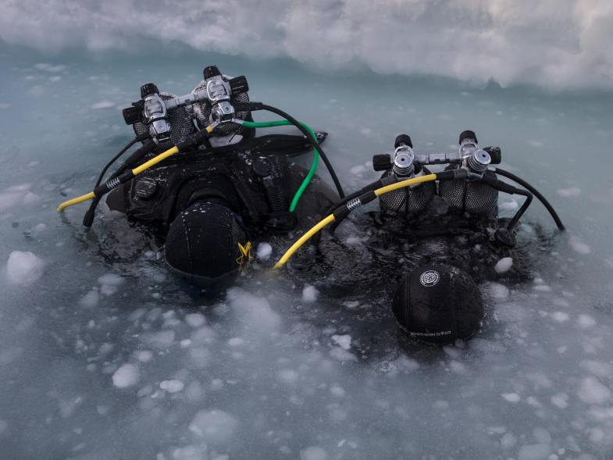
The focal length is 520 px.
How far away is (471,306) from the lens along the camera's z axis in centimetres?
253

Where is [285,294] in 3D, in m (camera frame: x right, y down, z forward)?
(-0.12, 0.36, 2.96)

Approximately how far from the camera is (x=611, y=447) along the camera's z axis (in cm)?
212

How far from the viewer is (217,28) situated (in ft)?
18.7

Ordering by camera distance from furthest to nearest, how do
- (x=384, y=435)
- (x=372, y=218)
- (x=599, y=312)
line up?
(x=372, y=218)
(x=599, y=312)
(x=384, y=435)

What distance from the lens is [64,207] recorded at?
3.65m

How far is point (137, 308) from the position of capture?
9.49ft

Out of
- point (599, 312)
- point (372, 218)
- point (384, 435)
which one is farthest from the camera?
point (372, 218)

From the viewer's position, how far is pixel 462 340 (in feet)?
8.57

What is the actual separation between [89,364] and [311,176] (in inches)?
67.3

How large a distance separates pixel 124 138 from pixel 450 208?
9.97ft

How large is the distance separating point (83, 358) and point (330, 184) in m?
2.15

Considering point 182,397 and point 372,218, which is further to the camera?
point 372,218

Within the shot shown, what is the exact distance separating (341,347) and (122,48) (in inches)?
193

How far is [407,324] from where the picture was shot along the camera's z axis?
2569 mm

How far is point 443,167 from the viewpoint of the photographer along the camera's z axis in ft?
13.2

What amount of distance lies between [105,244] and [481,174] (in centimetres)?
237

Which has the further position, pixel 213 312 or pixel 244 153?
pixel 244 153

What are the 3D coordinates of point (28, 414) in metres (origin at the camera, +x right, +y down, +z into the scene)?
(-1.24, 0.82, 2.35)

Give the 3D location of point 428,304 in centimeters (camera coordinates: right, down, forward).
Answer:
(59, 36, 248)

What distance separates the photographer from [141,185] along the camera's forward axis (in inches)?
129

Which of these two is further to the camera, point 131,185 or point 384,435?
point 131,185

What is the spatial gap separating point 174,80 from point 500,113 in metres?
3.33
